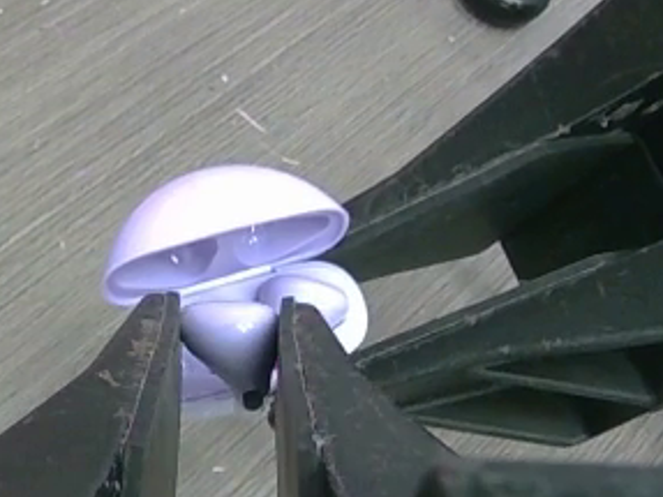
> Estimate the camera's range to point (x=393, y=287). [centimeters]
Roughly 40.2 cm from the viewpoint.
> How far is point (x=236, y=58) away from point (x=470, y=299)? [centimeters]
approx 15.5 cm
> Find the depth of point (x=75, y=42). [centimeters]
I'd estimate 40.4 cm.
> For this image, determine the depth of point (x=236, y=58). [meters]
Estimated at 0.427 m.
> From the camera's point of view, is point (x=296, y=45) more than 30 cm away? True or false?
true
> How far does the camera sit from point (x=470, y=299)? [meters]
It's about 0.412 m away.
